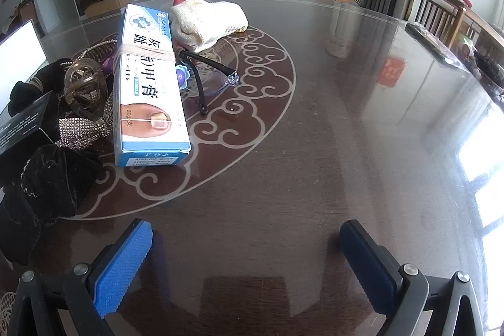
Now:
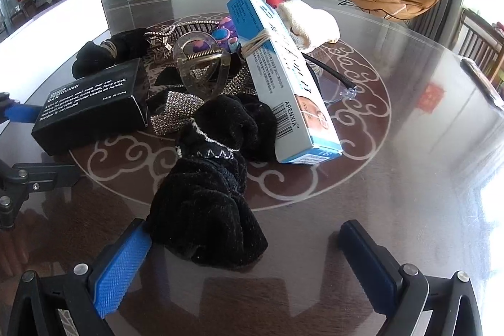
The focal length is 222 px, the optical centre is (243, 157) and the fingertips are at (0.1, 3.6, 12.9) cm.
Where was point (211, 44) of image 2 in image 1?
[92, 67]
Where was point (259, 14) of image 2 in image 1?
[125, 29]
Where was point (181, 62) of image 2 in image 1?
[66, 91]
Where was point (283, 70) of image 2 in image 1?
[121, 83]
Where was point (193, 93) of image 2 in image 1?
[82, 116]
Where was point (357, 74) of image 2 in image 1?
[260, 58]
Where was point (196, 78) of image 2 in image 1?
[92, 99]
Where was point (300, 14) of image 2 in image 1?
[194, 12]
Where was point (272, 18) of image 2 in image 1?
[147, 27]
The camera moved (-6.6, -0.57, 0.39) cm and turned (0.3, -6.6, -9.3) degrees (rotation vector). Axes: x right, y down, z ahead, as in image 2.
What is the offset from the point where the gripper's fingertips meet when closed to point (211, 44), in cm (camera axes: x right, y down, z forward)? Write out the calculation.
Same point in image 1: (92, 67)
Lens distortion: too large to triangulate
Depth by eye ~ 14.1 cm
Right of the camera ~ -2.3 cm
Down from the camera ~ -8.0 cm
Offset = (right, down, depth) - fingertips = (-2.3, -8.0, 14.1) - (0.1, 3.6, 12.9) = (-2.4, -11.6, 1.2) cm
Between the fingers? no
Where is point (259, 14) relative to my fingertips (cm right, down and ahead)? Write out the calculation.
Same point in image 1: (125, 29)
Lens distortion: too large to triangulate
Depth by eye ~ 13.3 cm
Right of the camera ~ 1.1 cm
Down from the camera ~ -10.0 cm
Offset = (right, down, depth) - fingertips = (1.1, -10.0, 13.3) - (0.1, 3.6, 12.9) = (1.0, -13.6, 0.4) cm
Between the fingers? no
